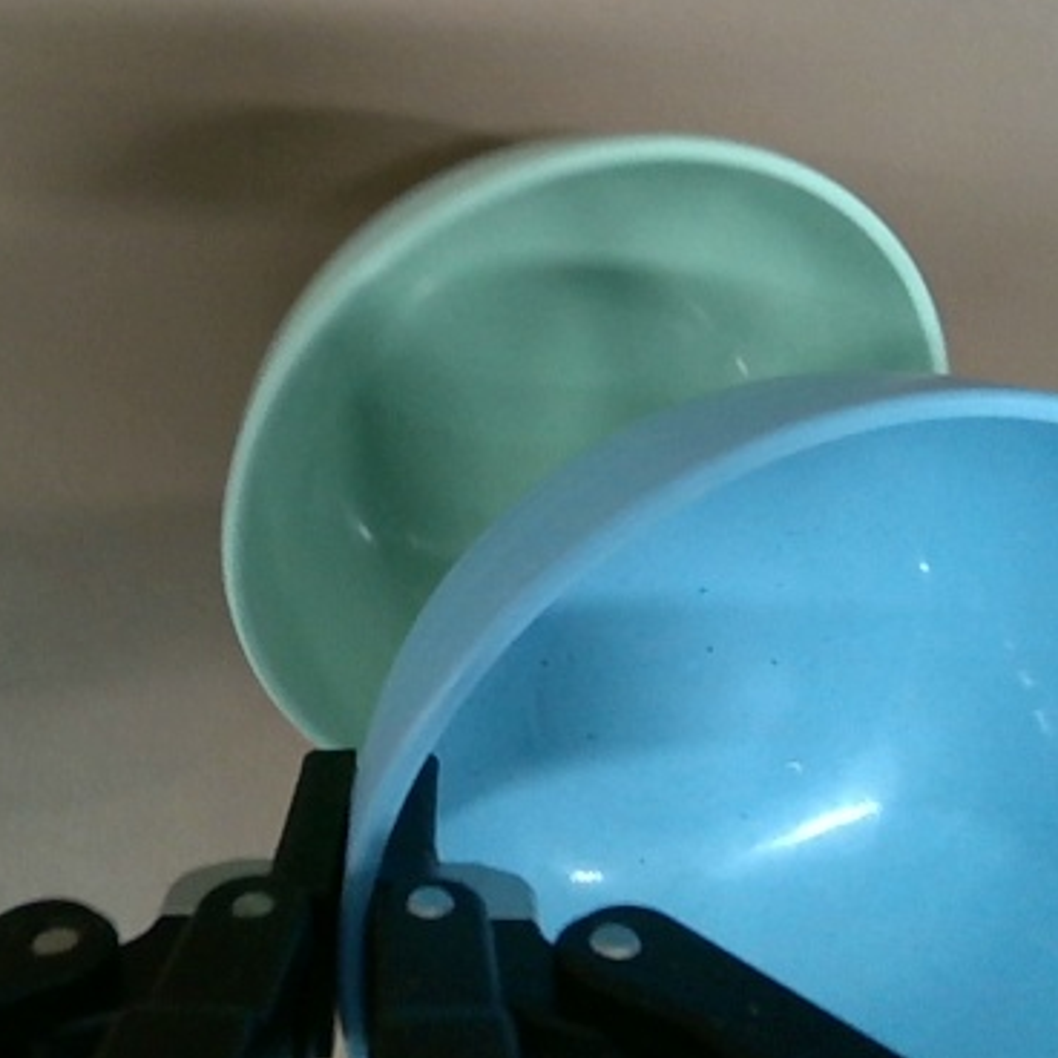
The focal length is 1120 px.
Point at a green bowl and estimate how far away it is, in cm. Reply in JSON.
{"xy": [516, 392], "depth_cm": 23.2}
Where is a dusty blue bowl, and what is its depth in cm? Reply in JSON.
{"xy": [892, 737], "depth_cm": 18.4}
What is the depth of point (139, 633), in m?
0.245
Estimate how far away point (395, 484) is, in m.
0.232
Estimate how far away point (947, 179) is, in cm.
24.8
